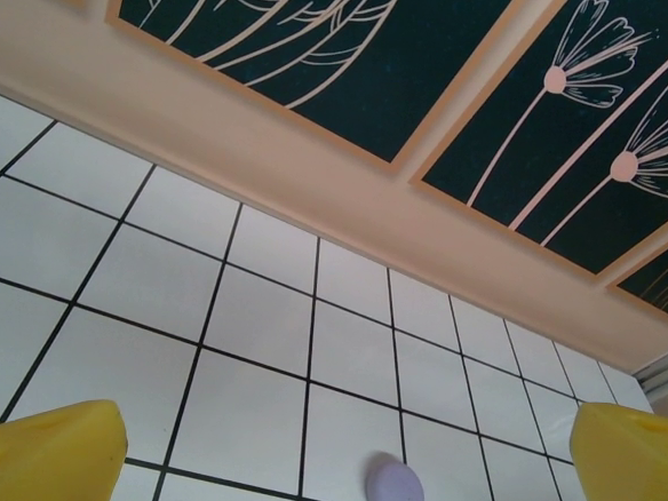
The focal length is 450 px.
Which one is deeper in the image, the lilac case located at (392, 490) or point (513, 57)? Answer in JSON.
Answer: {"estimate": "point (513, 57)"}
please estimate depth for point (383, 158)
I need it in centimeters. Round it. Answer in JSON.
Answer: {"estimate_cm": 52}
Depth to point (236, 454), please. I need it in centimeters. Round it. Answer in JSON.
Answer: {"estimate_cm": 33}
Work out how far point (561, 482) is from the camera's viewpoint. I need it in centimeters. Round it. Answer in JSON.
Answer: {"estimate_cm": 48}
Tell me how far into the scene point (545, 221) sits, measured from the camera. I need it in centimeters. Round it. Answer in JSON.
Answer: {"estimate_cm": 57}
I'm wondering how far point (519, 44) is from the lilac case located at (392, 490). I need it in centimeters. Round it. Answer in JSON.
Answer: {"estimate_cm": 42}
